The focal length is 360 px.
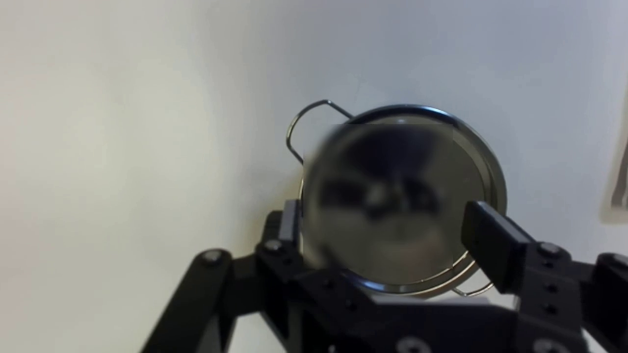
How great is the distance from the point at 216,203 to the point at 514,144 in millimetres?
202

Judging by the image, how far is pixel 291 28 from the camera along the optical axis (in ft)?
0.74

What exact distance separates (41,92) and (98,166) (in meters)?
0.06

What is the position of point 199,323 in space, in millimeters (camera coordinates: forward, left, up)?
(86, 27, -35)

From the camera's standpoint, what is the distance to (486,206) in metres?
0.15

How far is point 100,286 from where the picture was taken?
281 millimetres

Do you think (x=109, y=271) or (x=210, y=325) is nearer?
(x=210, y=325)

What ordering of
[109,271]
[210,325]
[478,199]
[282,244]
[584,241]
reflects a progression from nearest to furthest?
[210,325] → [282,244] → [478,199] → [584,241] → [109,271]

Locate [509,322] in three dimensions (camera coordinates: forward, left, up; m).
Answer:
(0.090, -0.048, -0.036)

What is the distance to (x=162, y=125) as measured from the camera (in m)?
0.25

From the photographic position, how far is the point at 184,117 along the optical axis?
0.24 m

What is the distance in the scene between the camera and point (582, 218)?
234mm

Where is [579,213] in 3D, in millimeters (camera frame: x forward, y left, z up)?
(234, -172, -23)

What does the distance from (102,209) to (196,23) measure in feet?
0.49

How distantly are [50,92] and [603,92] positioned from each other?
35.9 centimetres

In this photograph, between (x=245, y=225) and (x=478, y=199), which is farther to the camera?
(x=245, y=225)

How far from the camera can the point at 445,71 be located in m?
0.22

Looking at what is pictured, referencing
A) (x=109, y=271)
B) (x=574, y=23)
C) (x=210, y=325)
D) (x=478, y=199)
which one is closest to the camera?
(x=210, y=325)

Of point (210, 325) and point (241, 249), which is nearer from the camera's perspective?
point (210, 325)

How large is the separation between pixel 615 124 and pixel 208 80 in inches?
10.07

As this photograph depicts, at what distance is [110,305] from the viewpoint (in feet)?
0.93

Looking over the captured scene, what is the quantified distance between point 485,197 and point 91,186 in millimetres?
262

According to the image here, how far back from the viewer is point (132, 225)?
266 millimetres
